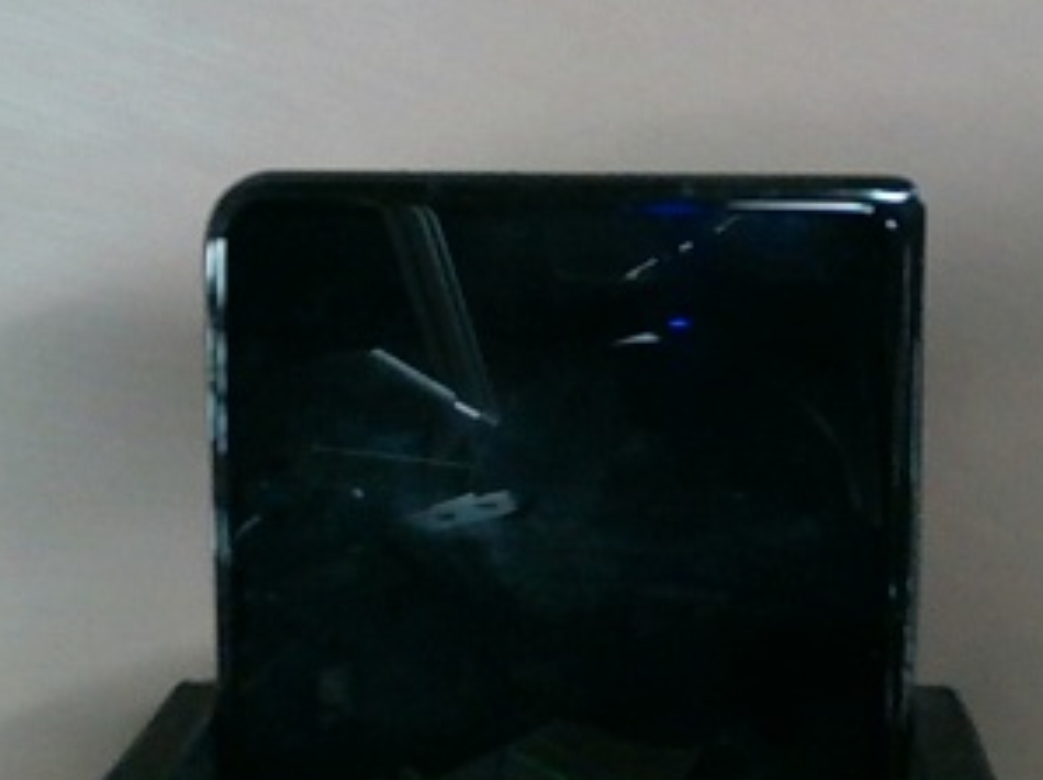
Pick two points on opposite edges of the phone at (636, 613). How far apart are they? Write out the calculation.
Physical size ~ 7.0 cm
Endpoints: (218, 613), (911, 613)
Size in pixels = 911 - 218 = 693 px
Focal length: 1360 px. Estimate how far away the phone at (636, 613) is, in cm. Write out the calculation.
Depth = focal length * physical size / size in pixels = 1360 * 7.0 / 693 = 13.7 cm
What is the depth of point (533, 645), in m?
0.138
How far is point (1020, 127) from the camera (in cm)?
20.4
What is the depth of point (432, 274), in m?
0.134
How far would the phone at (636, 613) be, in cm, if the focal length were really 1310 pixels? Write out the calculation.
Depth = focal length * physical size / size in pixels = 1310 * 7.0 / 693 = 13.2 cm
